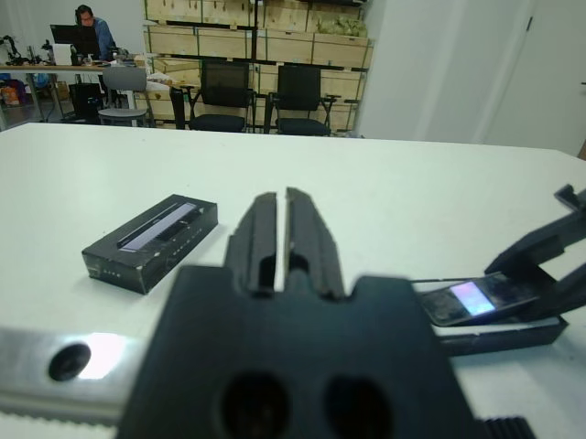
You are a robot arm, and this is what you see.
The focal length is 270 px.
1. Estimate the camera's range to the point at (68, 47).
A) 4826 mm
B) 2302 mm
B)
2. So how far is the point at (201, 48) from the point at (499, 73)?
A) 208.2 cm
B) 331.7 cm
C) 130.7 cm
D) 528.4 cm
A)
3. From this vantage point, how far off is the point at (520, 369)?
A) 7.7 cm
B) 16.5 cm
B)
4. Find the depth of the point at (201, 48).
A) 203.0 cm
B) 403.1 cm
A)
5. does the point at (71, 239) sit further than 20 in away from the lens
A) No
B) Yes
A)
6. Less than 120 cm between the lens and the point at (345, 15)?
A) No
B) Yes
A)
